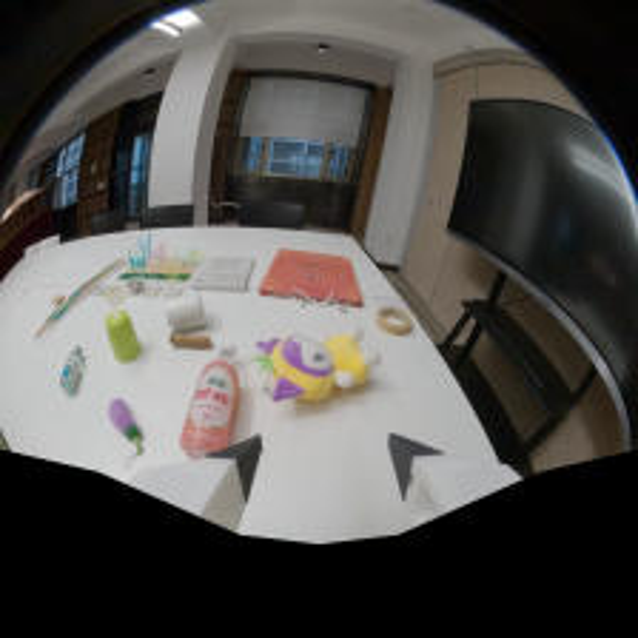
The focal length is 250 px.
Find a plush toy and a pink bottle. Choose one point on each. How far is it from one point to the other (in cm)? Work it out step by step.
Plush toy: at (306, 368), depth ≈ 36.9 cm
Pink bottle: at (209, 422), depth ≈ 27.6 cm
Gap in the image plane ≈ 13.3 cm
Depth gap = 36.9 − 27.6 = 9.3 cm
Distance = √(gap in the image plane² + depth gap²) = √(13.3² + 9.3²) = 16.2 cm
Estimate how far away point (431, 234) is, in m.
2.30
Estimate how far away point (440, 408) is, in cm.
42.7
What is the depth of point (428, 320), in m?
2.13
